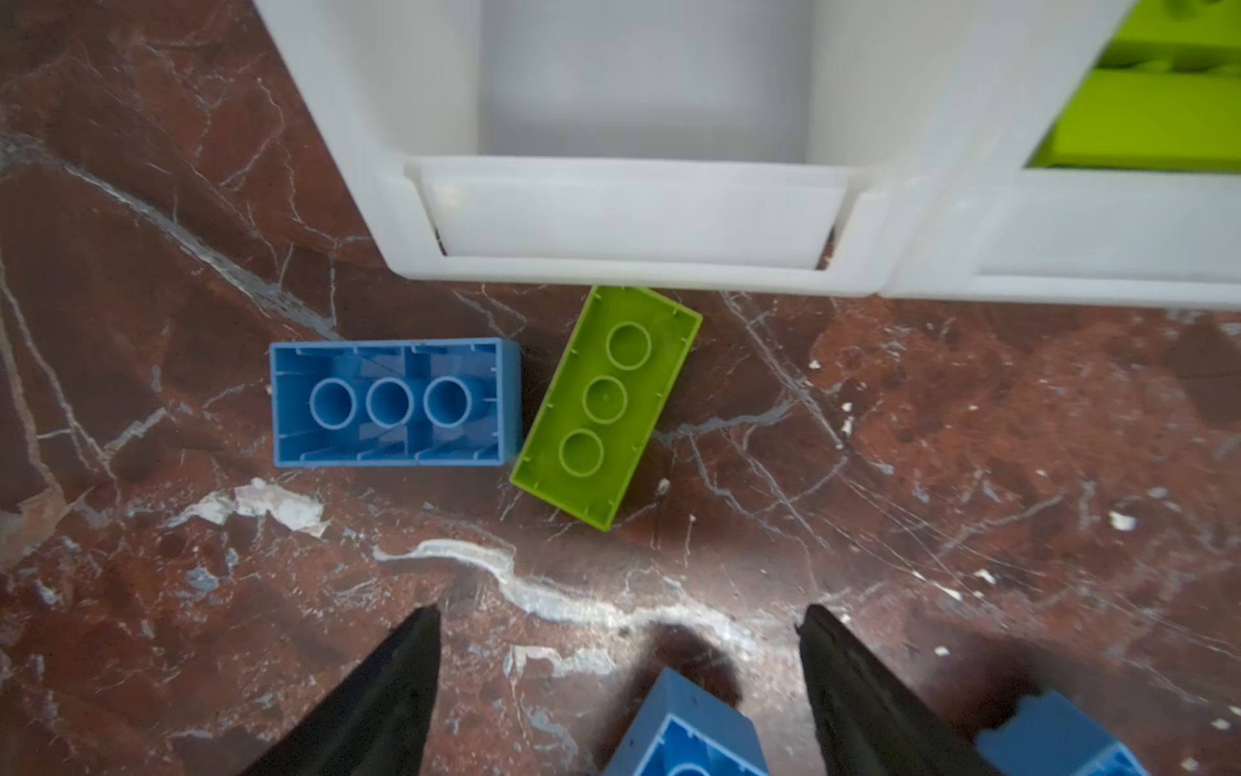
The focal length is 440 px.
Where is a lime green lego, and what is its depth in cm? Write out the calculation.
Location: (635, 332)
Endpoints: (553, 377), (655, 423)
Apparent size = √((655 − 553)² + (423 − 377)²) = 112 px
Real size ≈ 3.2 cm
Depth = focal length × real size ÷ apparent size = 440 × 3.2 ÷ 112 = 12.6 cm
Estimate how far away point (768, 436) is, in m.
0.14
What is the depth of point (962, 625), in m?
0.13
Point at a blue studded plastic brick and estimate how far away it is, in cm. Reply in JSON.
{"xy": [403, 402], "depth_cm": 12.3}
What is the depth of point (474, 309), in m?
0.14
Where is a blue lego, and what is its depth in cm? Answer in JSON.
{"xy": [1049, 742], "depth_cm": 11.9}
